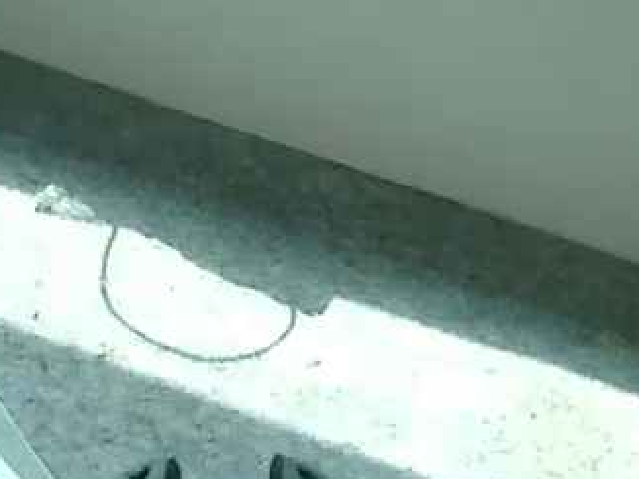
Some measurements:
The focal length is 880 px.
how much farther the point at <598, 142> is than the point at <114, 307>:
13.6 cm
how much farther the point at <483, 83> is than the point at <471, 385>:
9.2 cm
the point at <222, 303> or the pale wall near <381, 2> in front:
The point at <222, 303>
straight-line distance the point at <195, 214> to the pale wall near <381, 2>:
15.3 cm
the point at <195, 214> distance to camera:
45.9 cm
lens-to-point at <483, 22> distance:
49.2 cm
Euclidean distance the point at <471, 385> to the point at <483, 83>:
18.2 cm
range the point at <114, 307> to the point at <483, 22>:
25.1 cm
